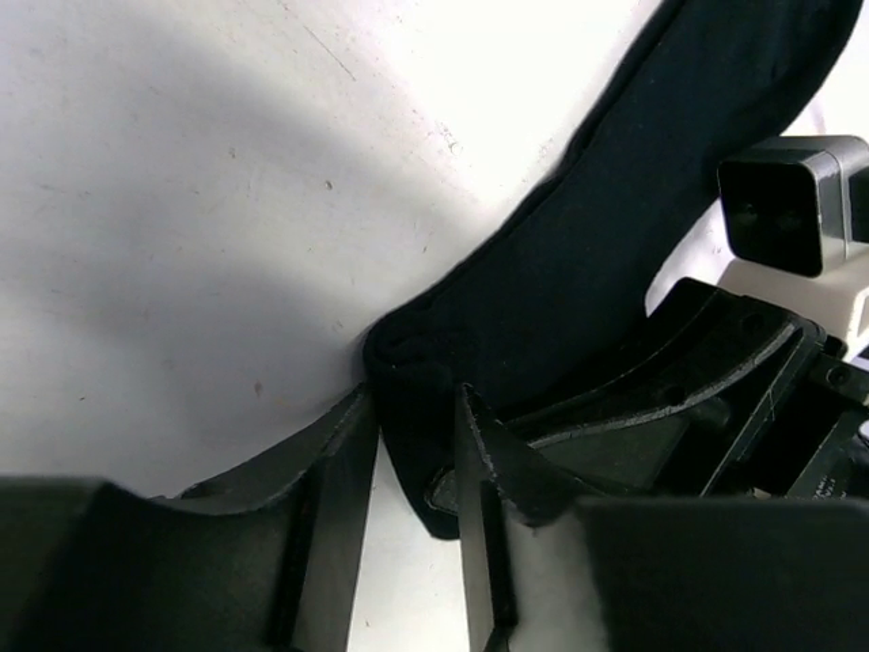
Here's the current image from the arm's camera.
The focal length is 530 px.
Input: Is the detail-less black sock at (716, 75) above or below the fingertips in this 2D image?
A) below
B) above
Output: B
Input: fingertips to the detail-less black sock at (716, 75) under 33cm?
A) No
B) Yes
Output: B
